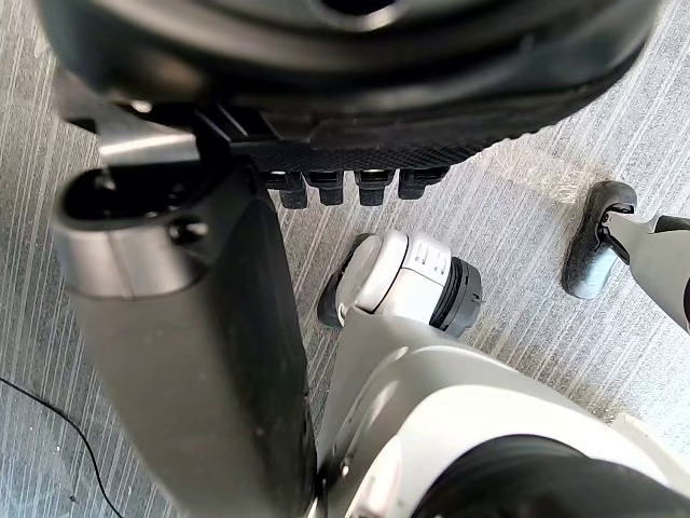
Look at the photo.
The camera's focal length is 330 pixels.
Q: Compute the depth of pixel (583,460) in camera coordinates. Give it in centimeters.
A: 7.8 cm
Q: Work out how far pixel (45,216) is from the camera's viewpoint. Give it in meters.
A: 0.611 m
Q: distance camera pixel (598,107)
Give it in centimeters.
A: 50.5 cm
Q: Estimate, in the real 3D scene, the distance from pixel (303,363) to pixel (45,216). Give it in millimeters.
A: 789 mm
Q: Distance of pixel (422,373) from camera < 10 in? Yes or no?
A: Yes
